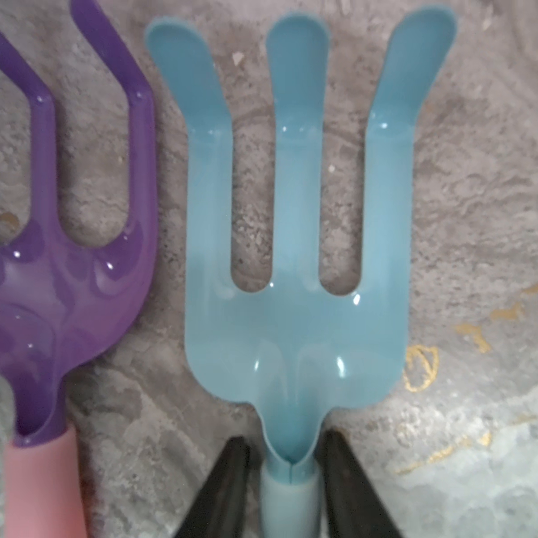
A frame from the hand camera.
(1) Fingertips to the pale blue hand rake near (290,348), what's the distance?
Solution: Roughly 3.1 cm.
